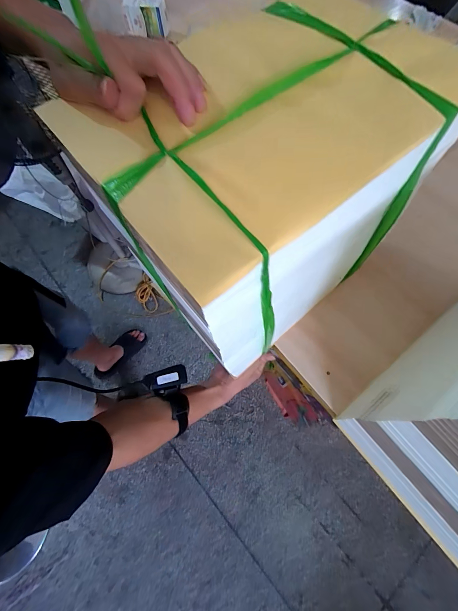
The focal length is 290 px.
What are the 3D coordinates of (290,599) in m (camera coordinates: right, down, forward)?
(0.223, 1.063, 1.050)

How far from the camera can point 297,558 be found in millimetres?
1087

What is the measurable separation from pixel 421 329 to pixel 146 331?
3.867 feet

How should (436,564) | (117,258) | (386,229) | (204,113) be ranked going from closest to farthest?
(204,113) < (386,229) < (436,564) < (117,258)

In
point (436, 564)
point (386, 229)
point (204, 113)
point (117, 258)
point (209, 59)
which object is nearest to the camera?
point (204, 113)

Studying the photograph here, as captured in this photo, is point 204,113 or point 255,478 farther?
point 255,478

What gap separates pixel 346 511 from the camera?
3.716 ft

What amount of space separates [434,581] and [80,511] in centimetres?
132.1

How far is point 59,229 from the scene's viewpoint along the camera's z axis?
1.730 meters

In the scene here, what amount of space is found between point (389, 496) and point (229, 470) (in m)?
0.632

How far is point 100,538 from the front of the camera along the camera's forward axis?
1.112 meters

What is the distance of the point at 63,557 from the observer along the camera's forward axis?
1093 mm

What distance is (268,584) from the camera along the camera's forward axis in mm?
1062

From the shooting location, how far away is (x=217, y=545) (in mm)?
1110

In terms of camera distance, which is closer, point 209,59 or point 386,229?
point 209,59

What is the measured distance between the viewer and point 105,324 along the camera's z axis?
153.3cm

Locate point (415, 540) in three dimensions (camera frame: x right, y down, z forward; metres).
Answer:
(0.688, 0.866, 1.066)

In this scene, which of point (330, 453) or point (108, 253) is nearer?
point (330, 453)

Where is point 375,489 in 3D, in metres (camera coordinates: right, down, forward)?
(0.575, 0.724, 1.137)

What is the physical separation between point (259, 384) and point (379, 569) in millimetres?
781

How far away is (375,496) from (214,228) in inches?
53.26

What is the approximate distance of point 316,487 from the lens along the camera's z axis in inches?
46.06

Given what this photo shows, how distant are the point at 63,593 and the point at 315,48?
1.675m
